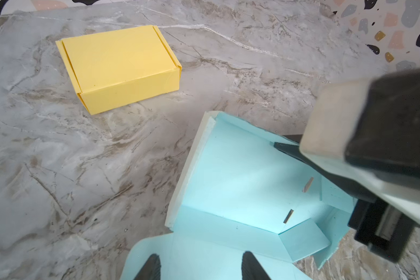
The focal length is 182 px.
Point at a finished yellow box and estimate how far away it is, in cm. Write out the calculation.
Position in the image: (118, 67)
Endpoints: (70, 79), (171, 49)
Apparent size = √((171 - 70)² + (79 - 49)²) = 105 px
Actual size ≈ 15.3 cm
Distance = focal length · actual size / apparent size = 182 · 15.3 / 105 = 26.5 cm
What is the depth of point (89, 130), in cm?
26.7
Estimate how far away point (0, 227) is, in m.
0.206
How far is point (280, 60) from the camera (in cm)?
40.1
